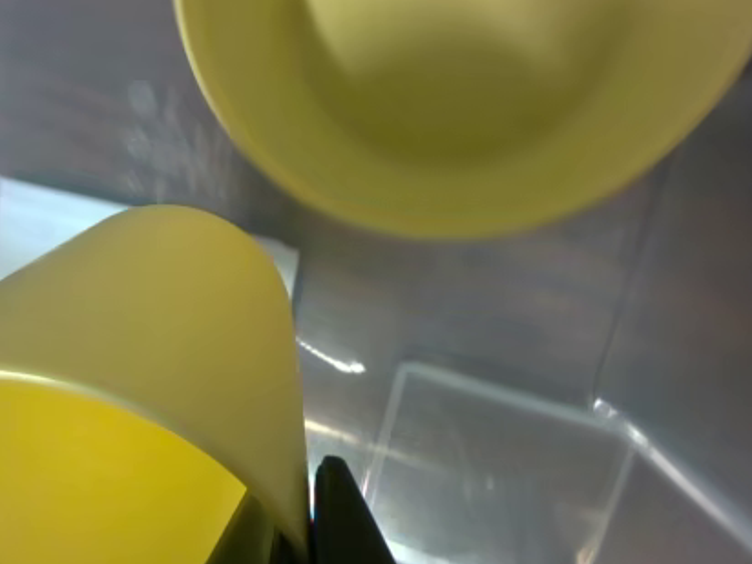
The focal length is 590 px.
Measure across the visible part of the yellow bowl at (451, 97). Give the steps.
Physical size: about 10.2 cm
Opposite edges: (208, 101), (716, 101)
Size in pixels = 716 - 208 = 508 px
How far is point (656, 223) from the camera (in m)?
0.177
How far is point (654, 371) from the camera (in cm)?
18.3
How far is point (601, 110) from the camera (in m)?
0.146
